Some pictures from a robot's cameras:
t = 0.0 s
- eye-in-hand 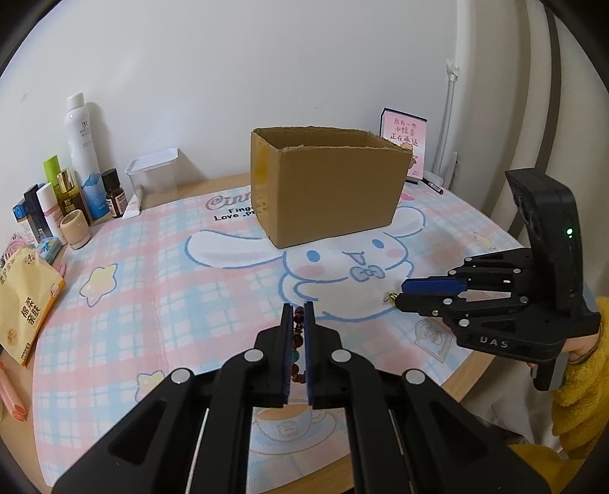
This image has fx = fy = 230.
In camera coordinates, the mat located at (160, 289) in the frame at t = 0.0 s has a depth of 20.7 cm.
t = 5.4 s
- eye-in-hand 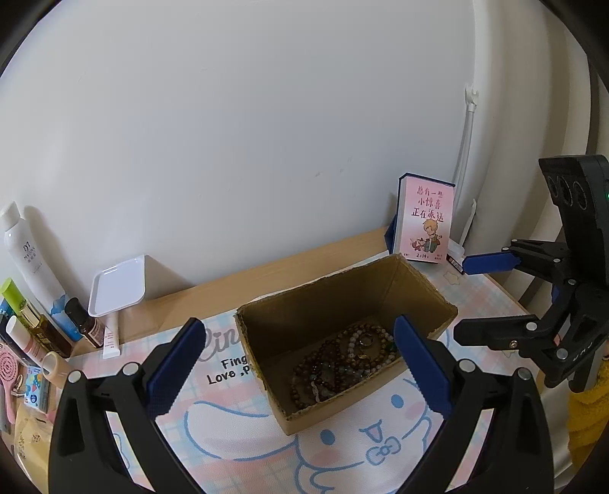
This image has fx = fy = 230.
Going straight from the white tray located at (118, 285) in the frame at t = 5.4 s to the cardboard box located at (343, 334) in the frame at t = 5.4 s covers 30.5 cm.
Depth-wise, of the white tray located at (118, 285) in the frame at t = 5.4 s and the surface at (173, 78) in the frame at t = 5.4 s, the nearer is the surface at (173, 78) in the frame at t = 5.4 s.
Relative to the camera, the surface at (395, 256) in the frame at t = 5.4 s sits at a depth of 24.1 cm.
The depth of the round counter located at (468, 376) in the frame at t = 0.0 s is 15.3 cm.
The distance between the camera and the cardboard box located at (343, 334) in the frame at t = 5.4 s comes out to 27.7 cm.
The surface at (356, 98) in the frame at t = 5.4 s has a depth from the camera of 31.8 cm.
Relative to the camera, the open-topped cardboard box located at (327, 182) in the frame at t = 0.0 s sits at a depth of 23.0 cm.
